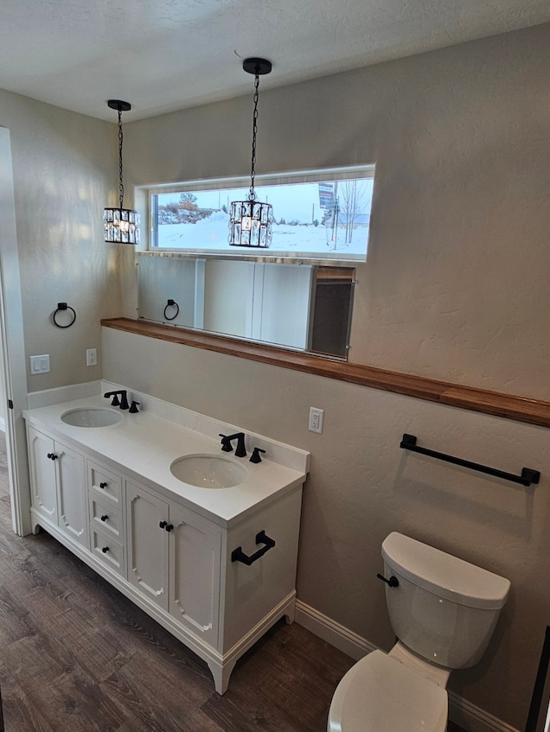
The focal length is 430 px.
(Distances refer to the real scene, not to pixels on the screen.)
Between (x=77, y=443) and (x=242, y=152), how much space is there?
5.55 feet

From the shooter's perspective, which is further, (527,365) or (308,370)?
(308,370)

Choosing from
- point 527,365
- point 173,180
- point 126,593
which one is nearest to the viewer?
point 527,365

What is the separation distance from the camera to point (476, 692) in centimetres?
166

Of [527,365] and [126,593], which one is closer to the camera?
[527,365]

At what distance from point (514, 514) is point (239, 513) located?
0.97m

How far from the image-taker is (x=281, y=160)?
2.03 meters

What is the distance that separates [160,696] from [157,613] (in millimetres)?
319

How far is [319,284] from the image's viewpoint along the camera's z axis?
6.59 feet

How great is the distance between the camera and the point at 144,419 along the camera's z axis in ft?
8.29

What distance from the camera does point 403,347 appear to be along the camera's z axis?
178 cm

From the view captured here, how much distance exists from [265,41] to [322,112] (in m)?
0.39

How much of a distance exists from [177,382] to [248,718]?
5.15ft

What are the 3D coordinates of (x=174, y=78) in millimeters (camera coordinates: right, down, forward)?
(-455, -1300, 1956)

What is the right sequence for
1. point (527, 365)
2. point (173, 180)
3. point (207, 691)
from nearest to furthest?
point (527, 365), point (207, 691), point (173, 180)

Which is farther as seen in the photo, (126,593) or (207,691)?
(126,593)

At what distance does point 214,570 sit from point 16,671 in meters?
0.98

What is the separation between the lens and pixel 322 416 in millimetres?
1906

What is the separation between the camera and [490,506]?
1.53m

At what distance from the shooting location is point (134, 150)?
2678 millimetres

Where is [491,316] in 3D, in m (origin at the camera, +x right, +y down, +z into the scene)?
(0.78, -0.18, 1.56)

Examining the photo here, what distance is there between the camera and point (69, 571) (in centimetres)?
239

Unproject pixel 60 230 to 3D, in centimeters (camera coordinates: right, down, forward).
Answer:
(-126, -80, 254)
